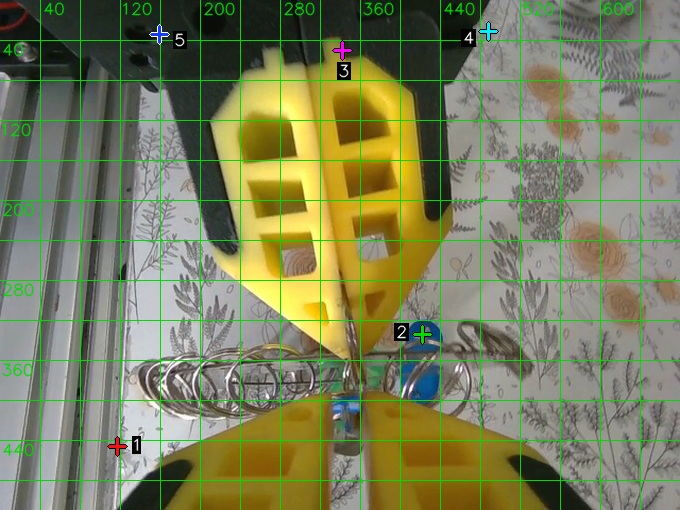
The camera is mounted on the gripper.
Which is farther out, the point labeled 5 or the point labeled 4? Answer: point labeled 4
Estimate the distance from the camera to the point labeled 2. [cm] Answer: 24.8
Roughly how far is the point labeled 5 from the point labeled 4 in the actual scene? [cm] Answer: 35.1
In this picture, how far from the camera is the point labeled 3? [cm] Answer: 7.8
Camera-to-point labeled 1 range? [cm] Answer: 21.3
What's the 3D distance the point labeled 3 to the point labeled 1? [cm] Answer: 22.5
